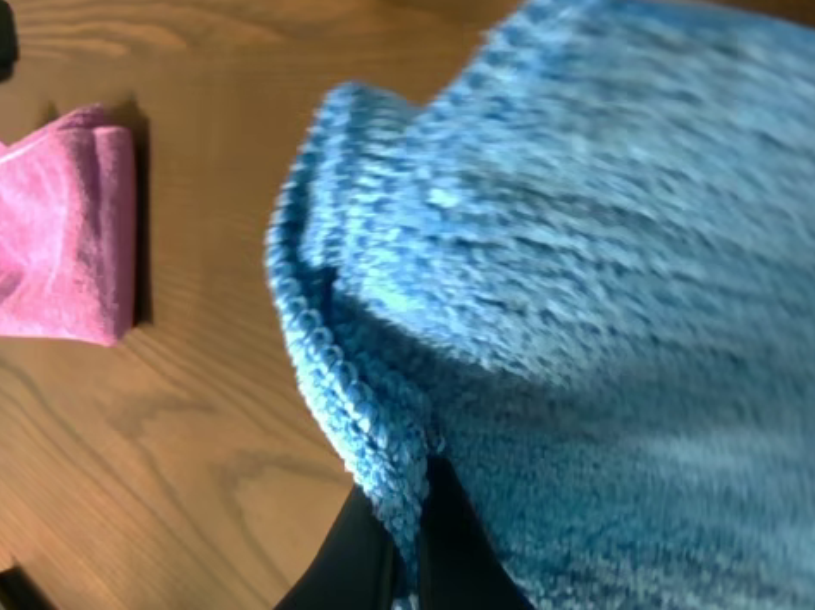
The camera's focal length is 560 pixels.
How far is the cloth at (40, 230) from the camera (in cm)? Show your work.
True size ≈ 11.5 cm
Edge pixels: (40, 130), (40, 336)
Size in pixels = 336 - 130 = 206 px
Distance from the camera = focal length · true size / size in pixels = 560 · 11.5 / 206 = 31.3 cm
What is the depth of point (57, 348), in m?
0.39
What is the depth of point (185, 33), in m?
0.29
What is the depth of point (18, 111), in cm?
42.3
